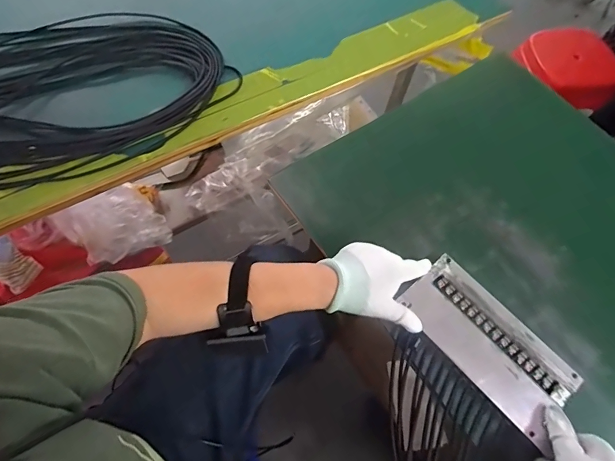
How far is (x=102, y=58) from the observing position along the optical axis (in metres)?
0.594

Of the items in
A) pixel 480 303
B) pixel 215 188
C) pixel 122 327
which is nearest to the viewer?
pixel 122 327

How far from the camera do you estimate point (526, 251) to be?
51.1 centimetres

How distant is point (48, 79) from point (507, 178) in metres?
0.729

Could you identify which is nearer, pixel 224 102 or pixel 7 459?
pixel 7 459

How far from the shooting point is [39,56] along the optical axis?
1.939 feet

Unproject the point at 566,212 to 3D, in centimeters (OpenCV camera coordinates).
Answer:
(39.9, -2.8, 59.4)

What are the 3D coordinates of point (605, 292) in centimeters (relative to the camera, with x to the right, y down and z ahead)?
(40.3, 8.5, 52.2)

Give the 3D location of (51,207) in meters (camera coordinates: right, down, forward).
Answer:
(-0.325, -0.029, 0.489)

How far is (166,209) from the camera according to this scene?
0.893m

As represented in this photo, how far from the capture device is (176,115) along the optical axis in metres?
0.553

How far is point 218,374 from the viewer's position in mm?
469

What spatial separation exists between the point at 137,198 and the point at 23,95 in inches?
10.75

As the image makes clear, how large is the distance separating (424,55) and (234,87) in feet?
1.096

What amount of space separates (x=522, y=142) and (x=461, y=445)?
0.480 metres

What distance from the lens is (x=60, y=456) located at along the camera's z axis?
23.8cm

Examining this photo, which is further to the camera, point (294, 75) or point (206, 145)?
point (294, 75)

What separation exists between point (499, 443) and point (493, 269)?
20.0cm

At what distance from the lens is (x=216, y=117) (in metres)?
0.567

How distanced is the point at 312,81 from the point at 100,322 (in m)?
0.462

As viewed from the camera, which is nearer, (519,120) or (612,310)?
(612,310)

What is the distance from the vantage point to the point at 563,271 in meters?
0.561

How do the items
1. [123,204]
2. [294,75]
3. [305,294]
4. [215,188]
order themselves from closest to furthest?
[305,294] < [294,75] < [123,204] < [215,188]
